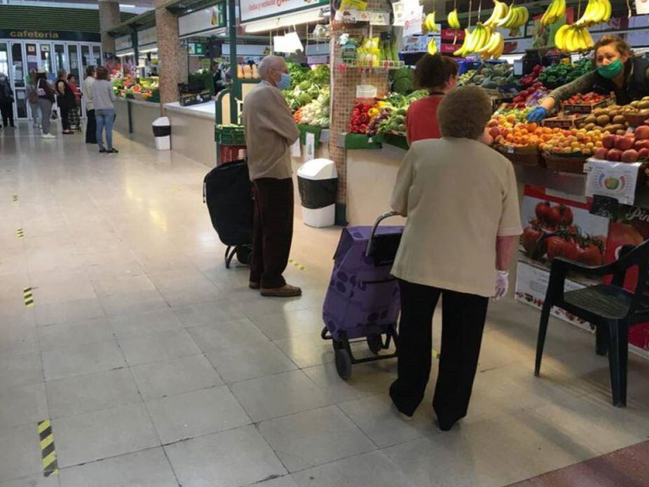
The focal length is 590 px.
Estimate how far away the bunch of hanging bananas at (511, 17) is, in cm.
548.0
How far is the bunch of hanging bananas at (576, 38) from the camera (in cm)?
537.5
